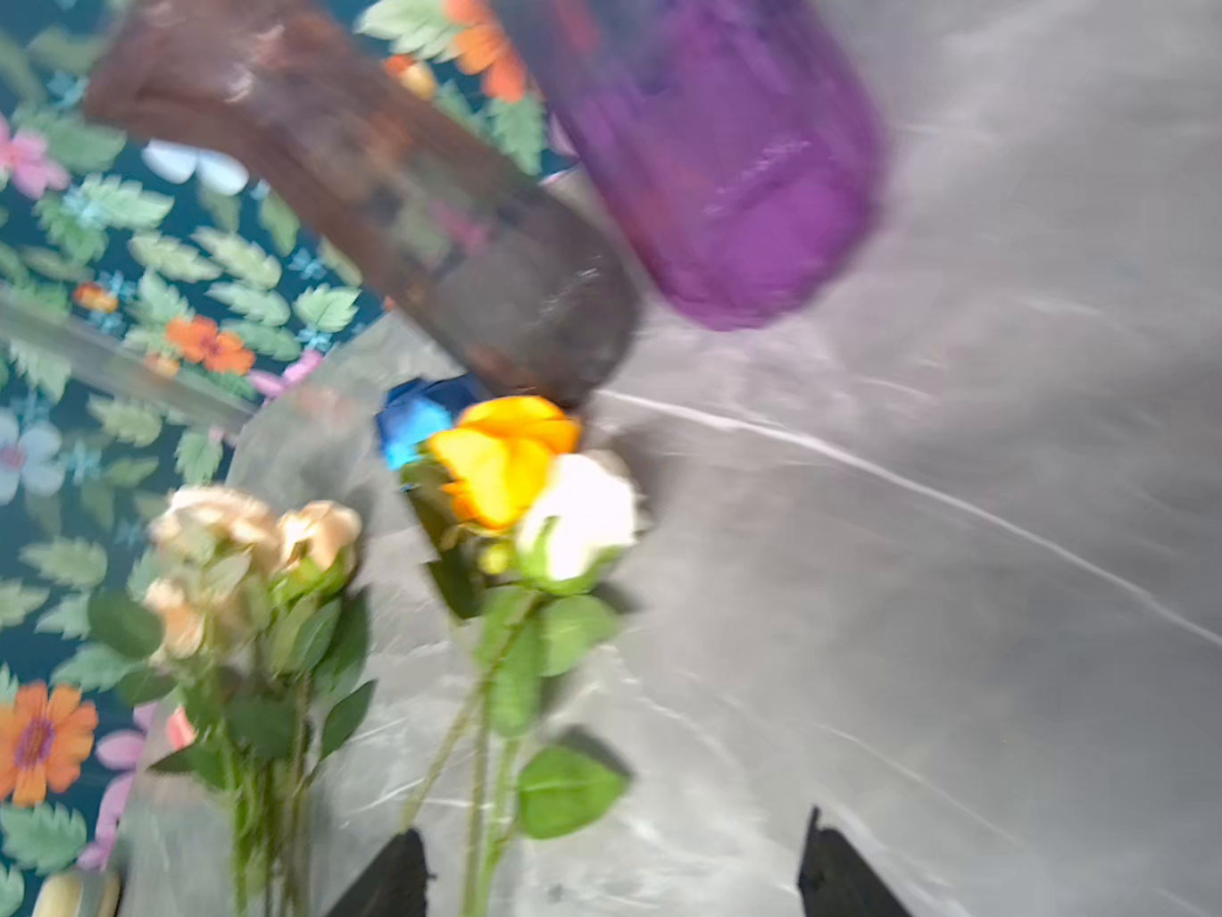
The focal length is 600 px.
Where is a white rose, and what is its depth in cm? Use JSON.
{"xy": [586, 500], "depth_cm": 24.9}
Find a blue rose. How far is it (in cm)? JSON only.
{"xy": [425, 407], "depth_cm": 33.0}
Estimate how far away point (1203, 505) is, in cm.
15.8
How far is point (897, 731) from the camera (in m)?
0.185
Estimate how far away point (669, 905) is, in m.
0.211
